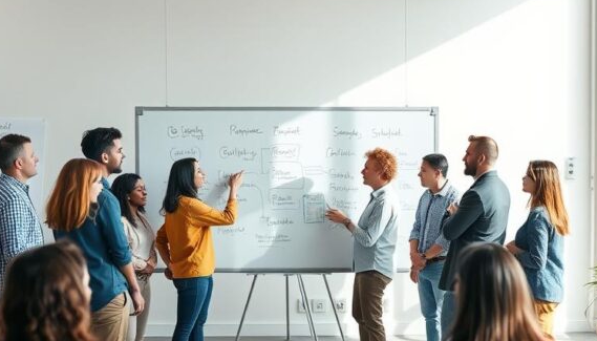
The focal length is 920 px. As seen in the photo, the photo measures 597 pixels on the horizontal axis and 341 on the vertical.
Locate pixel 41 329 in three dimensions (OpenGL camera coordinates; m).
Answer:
(-0.56, -0.35, -1.99)

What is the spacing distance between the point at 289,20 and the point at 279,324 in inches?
92.5

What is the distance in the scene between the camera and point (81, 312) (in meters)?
2.03

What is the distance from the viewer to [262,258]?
22.0 ft

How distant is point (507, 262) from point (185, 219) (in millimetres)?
3421

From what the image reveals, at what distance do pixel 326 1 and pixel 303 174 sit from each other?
1.36m

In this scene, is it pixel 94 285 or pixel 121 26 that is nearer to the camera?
pixel 94 285

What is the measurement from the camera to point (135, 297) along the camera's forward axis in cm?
430

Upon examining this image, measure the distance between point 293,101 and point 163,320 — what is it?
1.96m

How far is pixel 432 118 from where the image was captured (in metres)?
6.92

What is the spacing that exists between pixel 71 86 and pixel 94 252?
3.25m

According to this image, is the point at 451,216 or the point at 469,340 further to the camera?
the point at 451,216

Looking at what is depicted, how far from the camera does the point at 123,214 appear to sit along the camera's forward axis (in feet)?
17.8

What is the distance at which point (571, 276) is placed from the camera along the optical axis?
7.21m

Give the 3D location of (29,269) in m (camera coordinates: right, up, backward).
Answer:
(-0.59, -0.22, -2.02)

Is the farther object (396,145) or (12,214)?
(396,145)

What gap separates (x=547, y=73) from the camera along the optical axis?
7.15 m

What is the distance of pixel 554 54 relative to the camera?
23.5 feet

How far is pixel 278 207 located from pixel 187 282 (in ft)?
4.89

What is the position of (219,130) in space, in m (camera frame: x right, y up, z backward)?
(-0.58, 0.30, -6.83)

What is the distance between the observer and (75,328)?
2.02 m

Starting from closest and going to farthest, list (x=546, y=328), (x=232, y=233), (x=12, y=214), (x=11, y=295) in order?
(x=11, y=295) → (x=12, y=214) → (x=546, y=328) → (x=232, y=233)

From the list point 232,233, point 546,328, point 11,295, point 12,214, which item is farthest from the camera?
point 232,233
